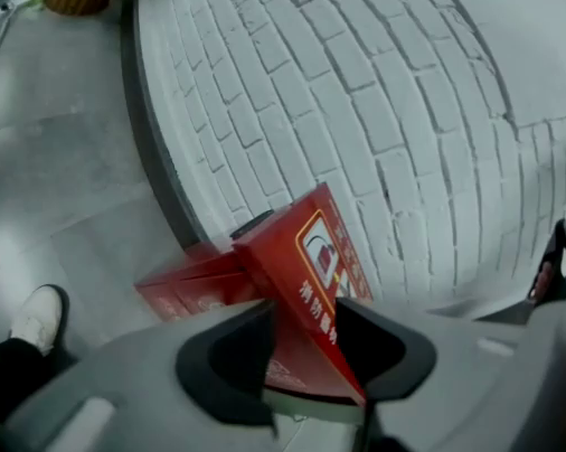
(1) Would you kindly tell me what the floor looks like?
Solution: Smooth and grey
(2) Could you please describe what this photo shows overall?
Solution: A gripper with black fingers is at a red, box-like item with white writing, and another red item is beside it. Behind them is a white brick wall with a dark strip along its base, next to a grey floor. Part of a person's leg and a light-coloured shoe can be seen at the left.
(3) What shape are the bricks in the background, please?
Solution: The bricks are rectangular.
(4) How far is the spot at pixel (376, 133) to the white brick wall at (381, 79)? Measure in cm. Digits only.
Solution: 9.0
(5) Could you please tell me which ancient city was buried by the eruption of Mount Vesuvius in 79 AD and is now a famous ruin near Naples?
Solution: Pompeii
